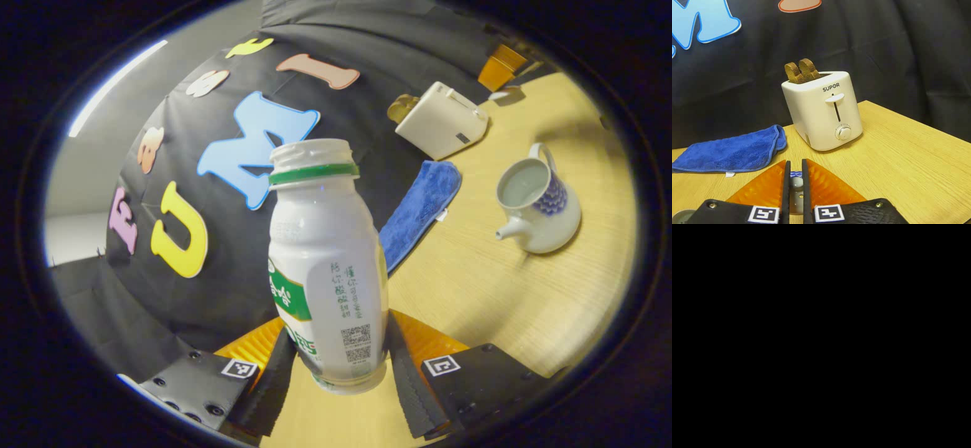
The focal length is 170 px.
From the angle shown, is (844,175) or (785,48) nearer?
(844,175)

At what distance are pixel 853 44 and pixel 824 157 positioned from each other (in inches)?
17.67

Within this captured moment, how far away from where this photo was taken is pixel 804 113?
1.065 feet

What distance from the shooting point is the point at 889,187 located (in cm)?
20.9

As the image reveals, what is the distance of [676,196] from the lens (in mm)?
225

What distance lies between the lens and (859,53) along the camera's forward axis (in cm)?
56.5

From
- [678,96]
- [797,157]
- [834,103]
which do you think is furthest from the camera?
[678,96]

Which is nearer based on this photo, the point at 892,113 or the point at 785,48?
the point at 892,113

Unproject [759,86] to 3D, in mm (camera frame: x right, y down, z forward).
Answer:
(-195, -91, 504)

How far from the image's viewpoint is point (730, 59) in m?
0.446

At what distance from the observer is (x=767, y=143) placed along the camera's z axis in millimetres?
375

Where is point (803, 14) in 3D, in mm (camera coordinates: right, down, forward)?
(-48, -376, 484)

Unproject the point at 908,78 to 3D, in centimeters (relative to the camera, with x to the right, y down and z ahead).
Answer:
(32.8, -12.7, 55.2)

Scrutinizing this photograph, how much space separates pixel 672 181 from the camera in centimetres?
28.0

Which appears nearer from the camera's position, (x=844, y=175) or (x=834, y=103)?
(x=844, y=175)

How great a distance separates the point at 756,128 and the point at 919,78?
2.026 ft

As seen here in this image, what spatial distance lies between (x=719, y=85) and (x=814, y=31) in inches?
15.12

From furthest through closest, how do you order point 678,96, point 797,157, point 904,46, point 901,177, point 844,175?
point 904,46 → point 678,96 → point 797,157 → point 844,175 → point 901,177

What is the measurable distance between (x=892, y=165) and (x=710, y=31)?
0.625 meters

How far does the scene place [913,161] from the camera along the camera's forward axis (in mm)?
241

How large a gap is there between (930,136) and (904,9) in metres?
0.472

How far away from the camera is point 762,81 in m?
0.502

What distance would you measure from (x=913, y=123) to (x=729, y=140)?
1.655 feet
